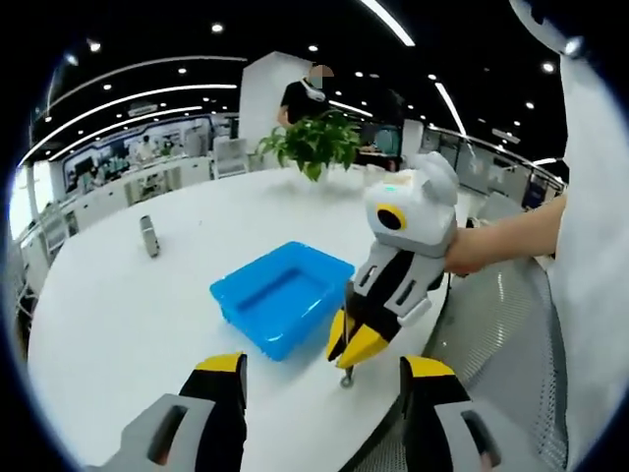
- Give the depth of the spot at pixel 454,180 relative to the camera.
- 133 mm.
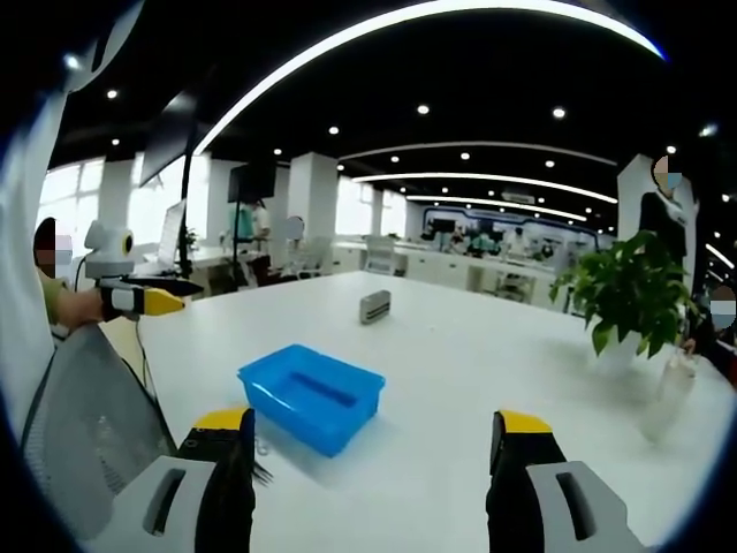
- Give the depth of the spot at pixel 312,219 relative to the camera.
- 3871 mm.
